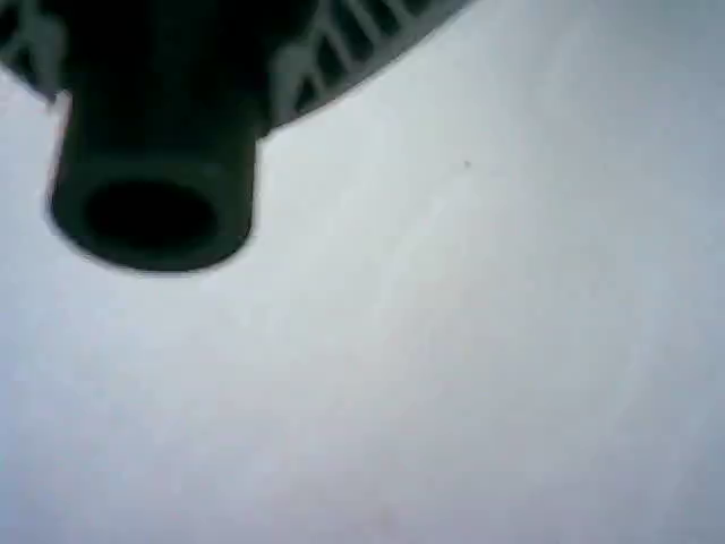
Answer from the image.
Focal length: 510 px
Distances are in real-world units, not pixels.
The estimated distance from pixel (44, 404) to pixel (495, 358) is 223 mm.
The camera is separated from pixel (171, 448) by 258 mm.
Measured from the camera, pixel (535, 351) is 256 mm away.
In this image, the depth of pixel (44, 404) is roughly 250 mm.
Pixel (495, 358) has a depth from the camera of 256 mm.
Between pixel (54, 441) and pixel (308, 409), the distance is 127 mm.
